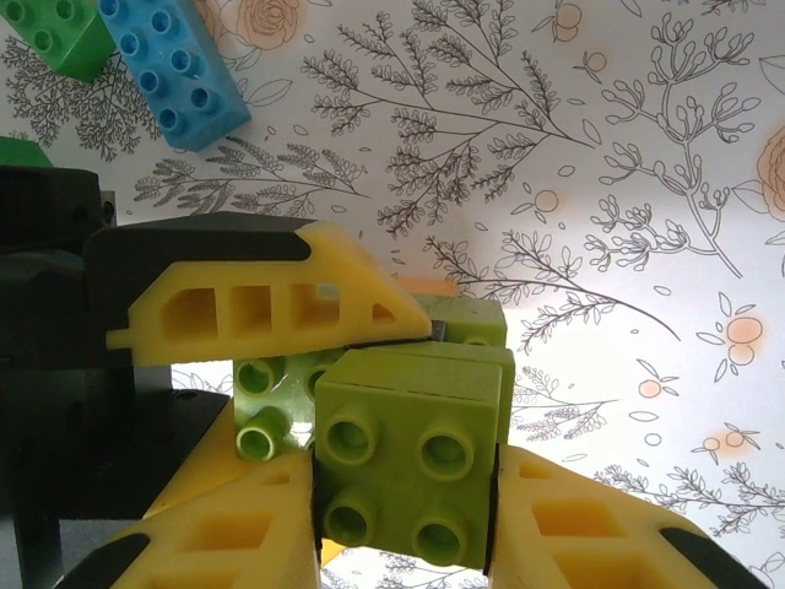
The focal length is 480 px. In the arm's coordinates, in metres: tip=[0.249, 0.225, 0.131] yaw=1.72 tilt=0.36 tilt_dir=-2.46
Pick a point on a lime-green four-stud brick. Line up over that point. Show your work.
Lime-green four-stud brick: at (411, 460)
Spot straight below the gripper: (402, 476)
Gap right in the image ≈ 0.003 m
Gap up in the image ≈ 0.009 m
Image right, in the arm's axes = (cos(yaw), sin(yaw)) = (cos(1.72), sin(1.72)) = (-0.149, 0.989)
Image up, in the arm's axes = (-sin(yaw), cos(yaw)) = (-0.989, -0.149)
Move = gap right × image right + gap up × image up = 0.003 × (-0.149, 0.989) + 0.009 × (-0.989, -0.149) = (-0.009, 0.002) m
New position = tip + move = (0.249, 0.225) + (-0.009, 0.002) = (0.240, 0.227) m
Distance to move = √((-0.009)² + 0.002²) = 0.009 m
Lined up to begin with (within 0.02 m)? 0.009 < 0.02, so yes
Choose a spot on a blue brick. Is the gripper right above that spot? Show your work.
Blue brick: at (172, 61)
Spot straight below the gripper: (402, 476)
Gap right in the image ≈ -0.104 m
Gap up in the image ≈ 0.113 m
Image right, in the arm's axes = (cos(yaw), sin(yaw)) = (cos(1.72), sin(1.72)) = (-0.149, 0.989)
Image up, in the arm's axes = (-sin(yaw), cos(yaw)) = (-0.989, -0.149)
Move = gap right × image right + gap up × image up = -0.104 × (-0.149, 0.989) + 0.113 × (-0.989, -0.149) = (-0.096, -0.120) m
New position = tip + move = (0.249, 0.225) + (-0.096, -0.120) = (0.153, 0.105) m
Distance to move = √((-0.096)² + (-0.120)²) = 0.154 m
Lined up (within 0.02 m)? 0.154 ≥ 0.02, so no
